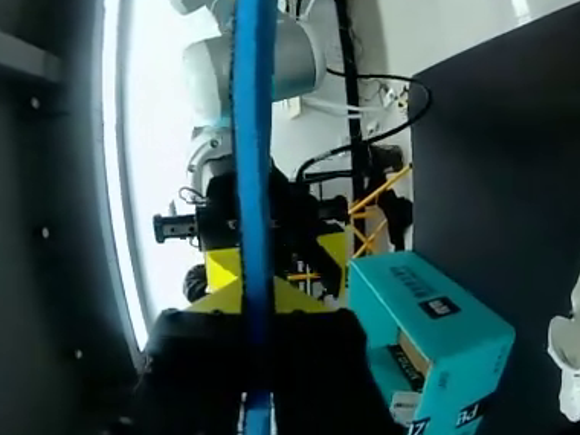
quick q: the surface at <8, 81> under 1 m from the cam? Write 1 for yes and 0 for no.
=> 0
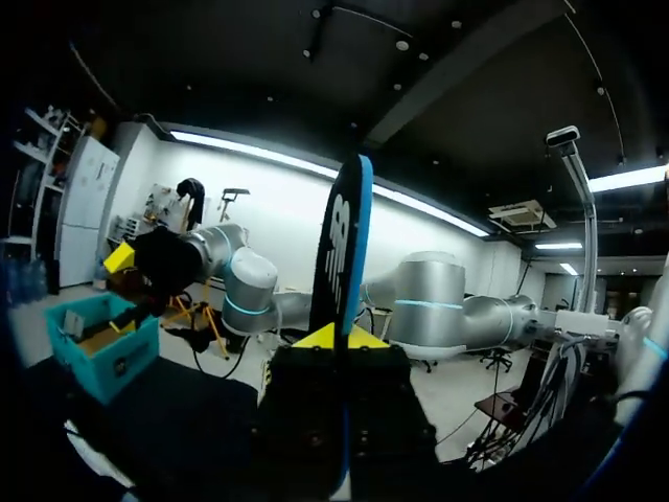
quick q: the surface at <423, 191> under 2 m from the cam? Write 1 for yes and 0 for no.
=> 0
